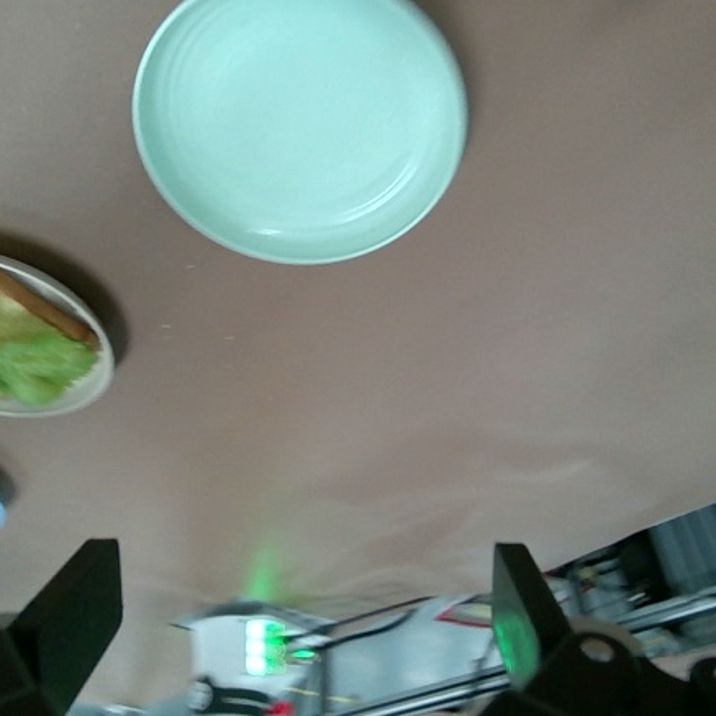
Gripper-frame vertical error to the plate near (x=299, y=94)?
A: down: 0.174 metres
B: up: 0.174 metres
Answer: B
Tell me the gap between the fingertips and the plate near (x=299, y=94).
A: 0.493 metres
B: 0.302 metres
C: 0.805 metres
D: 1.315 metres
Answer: B
